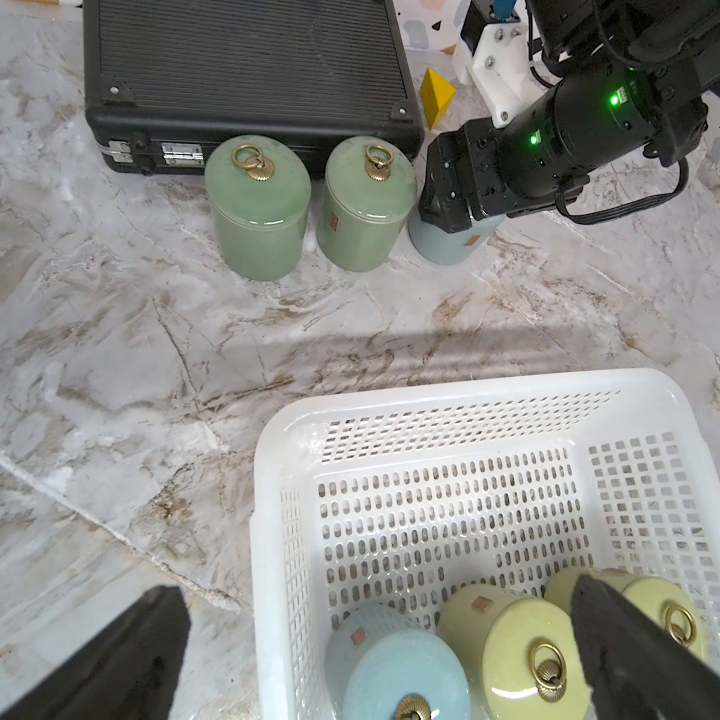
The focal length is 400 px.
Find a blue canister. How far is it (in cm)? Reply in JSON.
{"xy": [396, 673], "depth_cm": 23.6}
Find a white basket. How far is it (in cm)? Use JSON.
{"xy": [420, 491], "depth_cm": 36.2}
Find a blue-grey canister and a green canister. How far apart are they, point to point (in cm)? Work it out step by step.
Blue-grey canister: at (440, 246), depth ≈ 41.0 cm
Green canister: at (256, 173), depth ≈ 30.1 cm
Offset across the image ≈ 15.5 cm
Depth offset = 41.0 - 30.1 = 10.9 cm
Distance = √(offset across the image² + depth offset²) = √(15.5² + 10.9²) = 18.9 cm
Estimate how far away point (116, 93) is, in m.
0.323
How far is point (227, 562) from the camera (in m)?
0.312
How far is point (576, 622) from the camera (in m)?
0.093
